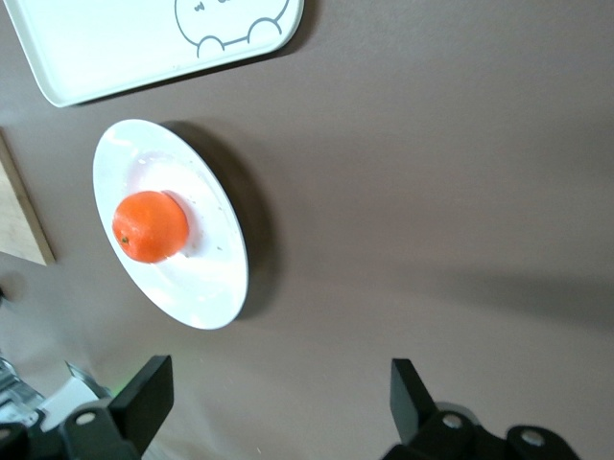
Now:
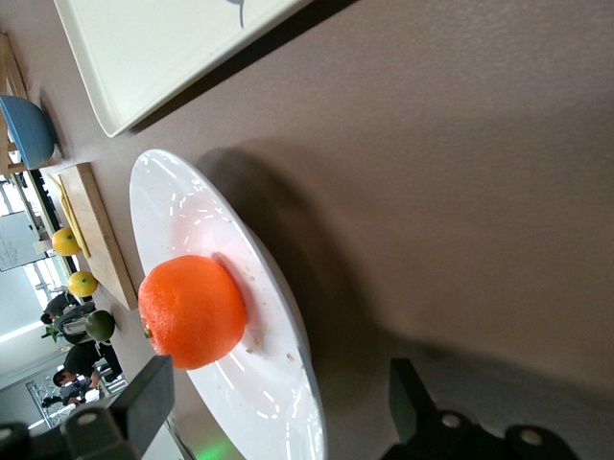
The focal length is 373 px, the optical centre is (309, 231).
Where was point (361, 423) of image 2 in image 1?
[262, 276]
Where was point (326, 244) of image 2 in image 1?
[243, 175]
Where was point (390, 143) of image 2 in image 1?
[275, 124]
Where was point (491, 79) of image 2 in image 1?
[310, 102]
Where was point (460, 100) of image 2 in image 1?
[301, 108]
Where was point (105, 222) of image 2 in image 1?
[17, 183]
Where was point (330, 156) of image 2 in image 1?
[246, 129]
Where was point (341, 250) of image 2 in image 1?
[251, 177]
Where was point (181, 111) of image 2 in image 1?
[139, 95]
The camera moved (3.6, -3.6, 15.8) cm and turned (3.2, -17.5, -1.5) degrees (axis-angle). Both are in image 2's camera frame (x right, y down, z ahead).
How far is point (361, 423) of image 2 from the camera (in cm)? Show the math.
Same point in image 1: (262, 276)
Lens distortion: small
Without the rotation = (262, 276) rotated by (-3.2, 17.5, 1.5) degrees = (376, 298)
Parallax in y = 298 − 423 = -125 px
Pixels from centre = 298 − 231 = 67 px
Depth = (focal length × move down − pixels from centre × move ahead) / parallax = (373 × (-3.6) − 67 × 15.8) / (-125) = (-1342.8 − 1058.6) / (-125) = -2401.4 / (-125) = 19.2 cm
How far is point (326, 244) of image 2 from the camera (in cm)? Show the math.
Same point in image 1: (243, 175)
Lens distortion: small
Without the rotation = (243, 175) rotated by (-3.2, 17.5, 1.5) degrees = (359, 196)
Parallax in y = 196 − 244 = -48 px
Pixels from centre = 196 − 231 = -35 px
Depth = (focal length × move down − pixels from centre × move ahead) / parallax = (373 × (-3.6) − (-35) × 15.8) / (-48) = (-1342.8 − (-553)) / (-48) = -789.8 / (-48) = 16.5 cm
